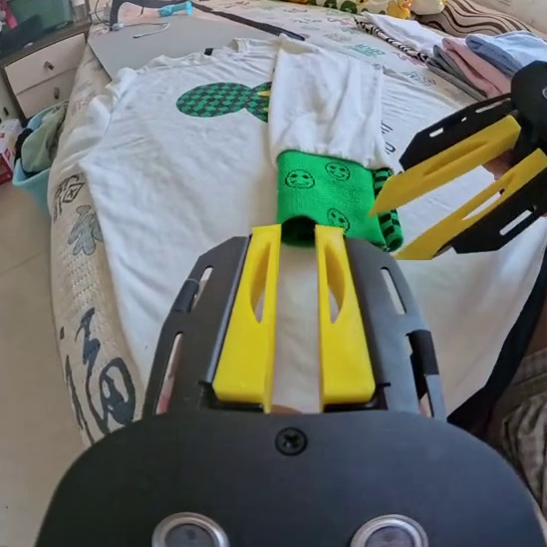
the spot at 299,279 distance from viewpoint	9.2 in
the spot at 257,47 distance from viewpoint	21.8 in
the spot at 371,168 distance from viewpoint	11.1 in
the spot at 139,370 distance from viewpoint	7.3 in
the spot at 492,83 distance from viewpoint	17.4 in
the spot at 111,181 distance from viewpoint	11.8 in
